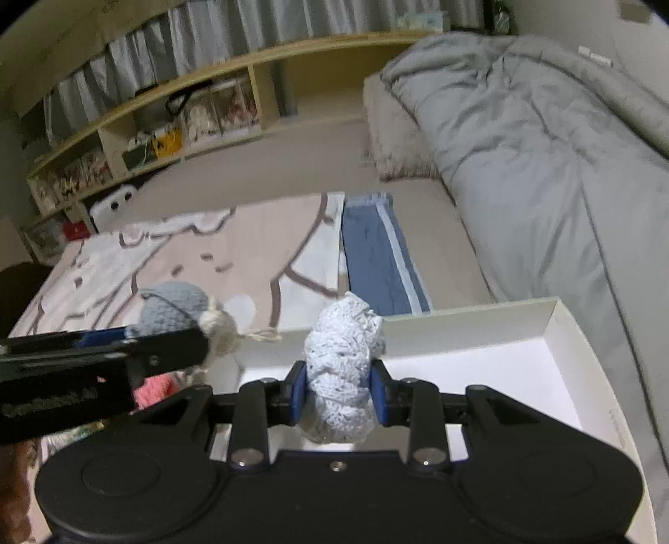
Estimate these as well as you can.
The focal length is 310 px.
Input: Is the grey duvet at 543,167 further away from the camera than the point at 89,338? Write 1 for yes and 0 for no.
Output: 1
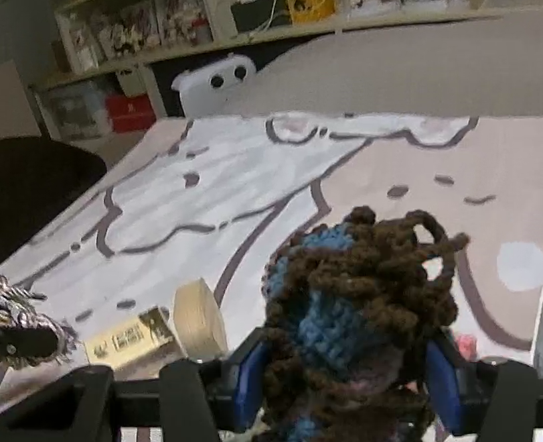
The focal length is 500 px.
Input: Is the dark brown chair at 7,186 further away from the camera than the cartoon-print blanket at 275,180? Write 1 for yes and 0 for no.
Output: 1
